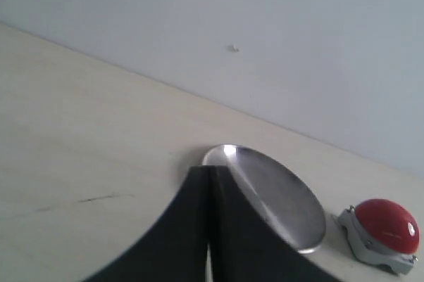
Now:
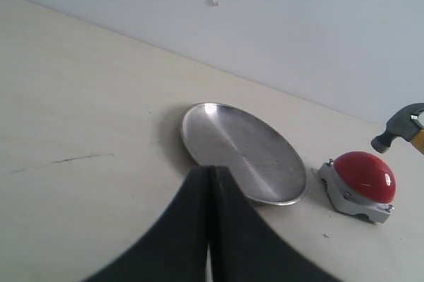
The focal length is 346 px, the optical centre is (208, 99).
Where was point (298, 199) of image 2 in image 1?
[318, 246]
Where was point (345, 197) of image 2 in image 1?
[366, 246]
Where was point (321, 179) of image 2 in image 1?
[341, 226]
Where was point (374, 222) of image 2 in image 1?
[397, 273]
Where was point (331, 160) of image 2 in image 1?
[351, 207]
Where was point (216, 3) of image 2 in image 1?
[236, 49]
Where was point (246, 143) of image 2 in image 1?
[264, 186]
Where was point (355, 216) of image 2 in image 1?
[377, 266]
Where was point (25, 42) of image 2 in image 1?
[56, 84]
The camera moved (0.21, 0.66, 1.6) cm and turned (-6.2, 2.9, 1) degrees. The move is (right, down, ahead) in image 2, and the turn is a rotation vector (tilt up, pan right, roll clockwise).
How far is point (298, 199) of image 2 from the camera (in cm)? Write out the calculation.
Same point in image 1: (318, 246)
Lens distortion: small
Corrected for the turn = (318, 246) rotated by (6.2, -2.9, -1) degrees = (297, 200)
Disparity in x = 297 - 298 = -1 px, too small to triangulate
Depth ≈ 44.3 cm
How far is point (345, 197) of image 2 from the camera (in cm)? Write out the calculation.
Same point in image 1: (366, 246)
Lens distortion: small
Corrected for the turn = (366, 246) rotated by (6.2, -2.9, -1) degrees = (342, 199)
Disparity in x = 342 - 345 = -3 px, too small to triangulate
Depth ≈ 47.8 cm
